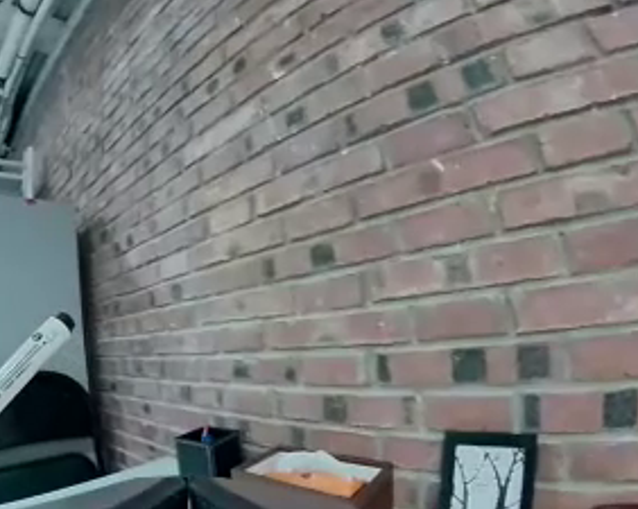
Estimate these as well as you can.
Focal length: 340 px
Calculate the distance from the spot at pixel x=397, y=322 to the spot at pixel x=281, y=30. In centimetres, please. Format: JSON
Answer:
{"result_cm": 53.8}
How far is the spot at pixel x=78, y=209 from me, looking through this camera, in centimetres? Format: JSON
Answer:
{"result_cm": 101.6}
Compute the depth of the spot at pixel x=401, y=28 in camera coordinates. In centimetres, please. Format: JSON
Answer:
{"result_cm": 48.9}
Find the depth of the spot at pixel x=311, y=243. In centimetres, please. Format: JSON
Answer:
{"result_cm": 54.5}
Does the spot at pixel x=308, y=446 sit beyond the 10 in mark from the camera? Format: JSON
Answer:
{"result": true}
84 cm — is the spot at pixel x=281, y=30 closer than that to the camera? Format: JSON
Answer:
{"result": true}
